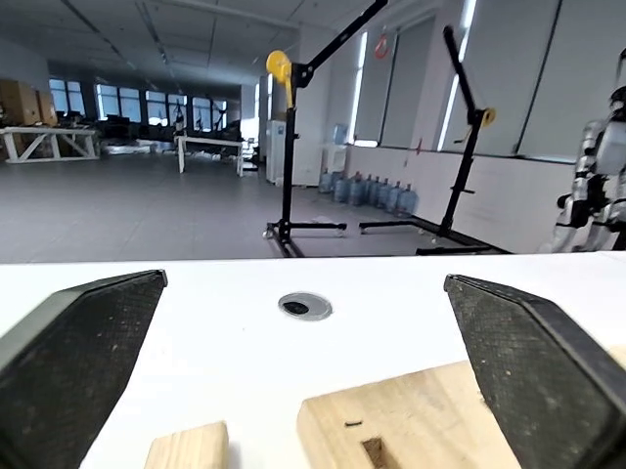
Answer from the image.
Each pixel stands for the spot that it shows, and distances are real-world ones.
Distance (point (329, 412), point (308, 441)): 1.9 centimetres.
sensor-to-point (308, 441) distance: 16.6 centimetres.
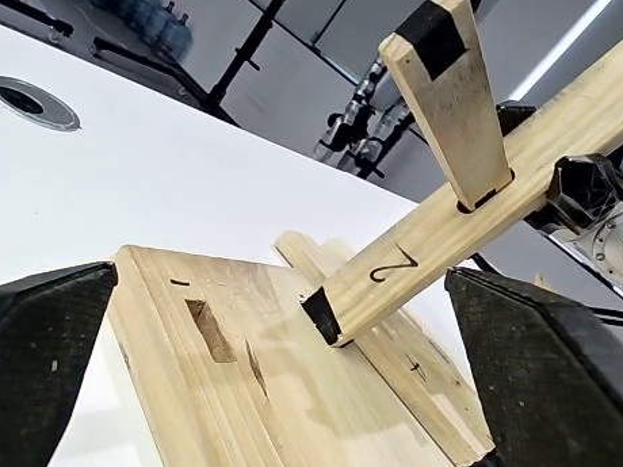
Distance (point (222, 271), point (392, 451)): 12.9 centimetres.
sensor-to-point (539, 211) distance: 25.4 centimetres.
